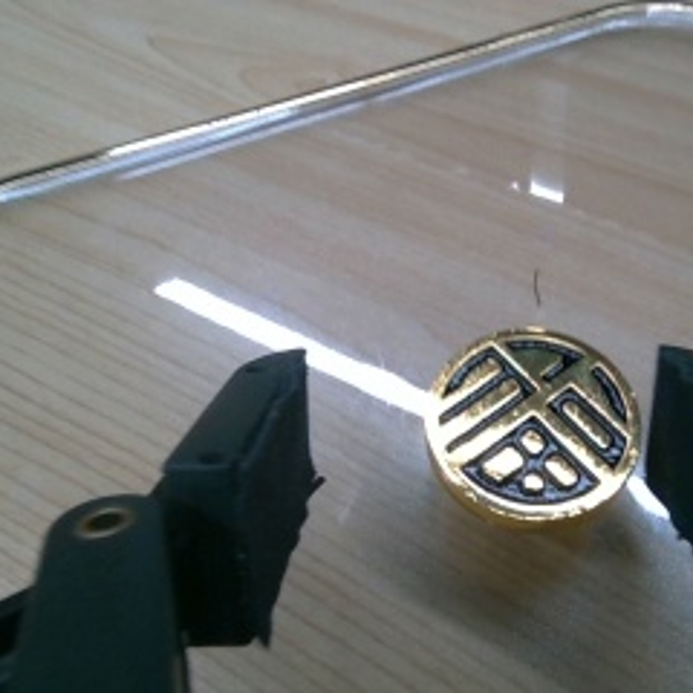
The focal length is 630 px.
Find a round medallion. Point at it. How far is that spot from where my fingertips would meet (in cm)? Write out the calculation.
Where the fingertips would meet: at (476, 382), depth ≈ 11.2 cm
Round medallion: at (532, 417), depth ≈ 11.0 cm
Ahead = object depth - fingertip depth = 11.0 - 11.2 = -0.2 cm
Right of the fingertips ≈ 1.0 cm
Down from the fingertips ≈ 0.6 cm
Straight-line distance = sqrt(ahead^2 + right^2 + down^2) = sqrt((-0.2)^2 + 1.0^2 + 0.6^2) = 1.2 cm
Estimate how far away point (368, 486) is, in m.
0.122
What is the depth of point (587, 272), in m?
0.148
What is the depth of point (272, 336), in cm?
14.1
